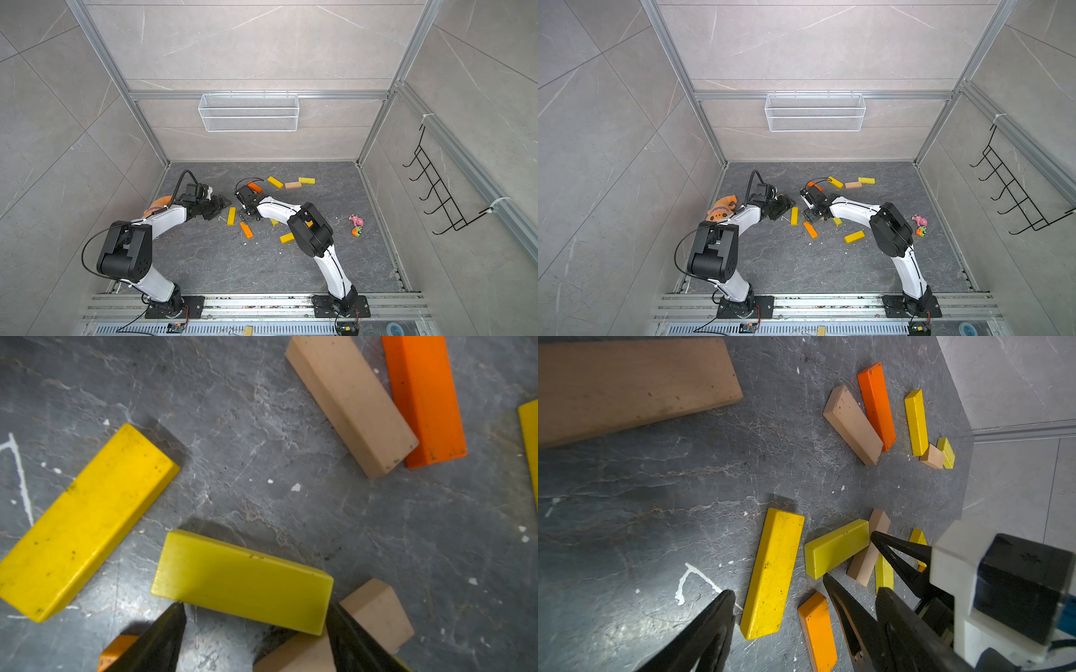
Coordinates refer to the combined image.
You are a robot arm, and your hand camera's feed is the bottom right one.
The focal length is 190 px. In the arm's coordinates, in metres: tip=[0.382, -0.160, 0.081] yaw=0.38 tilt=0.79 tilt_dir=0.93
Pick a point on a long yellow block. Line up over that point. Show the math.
Long yellow block: at (772, 574)
Spot straight below the gripper: (757, 566)
Offset right in the image ≈ 0.011 m
Offset up in the image ≈ -0.009 m
Image right, in the arm's axes = (cos(yaw), sin(yaw)) = (cos(0.38), sin(0.38)) = (0.929, 0.371)
Image up, in the arm's axes = (-sin(yaw), cos(yaw)) = (-0.371, 0.929)
Move = offset right · image right + offset up · image up = 0.011 · (0.929, 0.371) + (-0.009) · (-0.371, 0.929) = (0.014, -0.004) m
Target = tip + move = (0.382, -0.160) + (0.014, -0.004) = (0.396, -0.164) m
Length of the move = √(0.014² + (-0.004)²) = 0.015 m
Lined up already (within 0.02 m)? 0.015 < 0.02, so yes
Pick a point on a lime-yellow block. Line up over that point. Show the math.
Lime-yellow block: at (837, 548)
Spot straight below the gripper: (757, 566)
Offset right in the image ≈ 0.081 m
Offset up in the image ≈ -0.005 m (as if seen from straight overhead; perspective puts the point's pixel above the landing spot)
Image right, in the arm's axes = (cos(yaw), sin(yaw)) = (cos(0.38), sin(0.38)) = (0.929, 0.371)
Image up, in the arm's axes = (-sin(yaw), cos(yaw)) = (-0.371, 0.929)
Move = offset right · image right + offset up · image up = 0.081 · (0.929, 0.371) + (-0.005) · (-0.371, 0.929) = (0.077, 0.025) m
Target = tip + move = (0.382, -0.160) + (0.077, 0.025) = (0.459, -0.135) m
Length of the move = √(0.077² + 0.025²) = 0.081 m
Lined up already (within 0.02 m)? 0.081 ≥ 0.02, so no
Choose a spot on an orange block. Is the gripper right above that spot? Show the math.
Orange block: at (817, 633)
Spot straight below the gripper: (757, 566)
Offset right in the image ≈ 0.062 m
Offset up in the image ≈ -0.083 m
Image right, in the arm's axes = (cos(yaw), sin(yaw)) = (cos(0.38), sin(0.38)) = (0.929, 0.371)
Image up, in the arm's axes = (-sin(yaw), cos(yaw)) = (-0.371, 0.929)
Move = offset right · image right + offset up · image up = 0.062 · (0.929, 0.371) + (-0.083) · (-0.371, 0.929) = (0.088, -0.054) m
Target = tip + move = (0.382, -0.160) + (0.088, -0.054) = (0.470, -0.214) m
Length of the move = √(0.088² + (-0.054)²) = 0.103 m
Lined up (within 0.02 m)? 0.103 ≥ 0.02, so no
